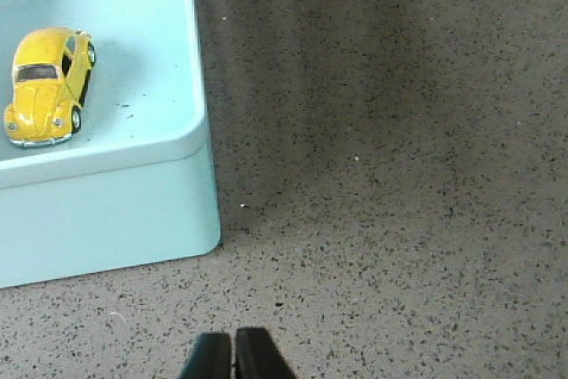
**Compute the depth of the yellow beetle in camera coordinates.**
15.4 inches

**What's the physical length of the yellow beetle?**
3.4 inches

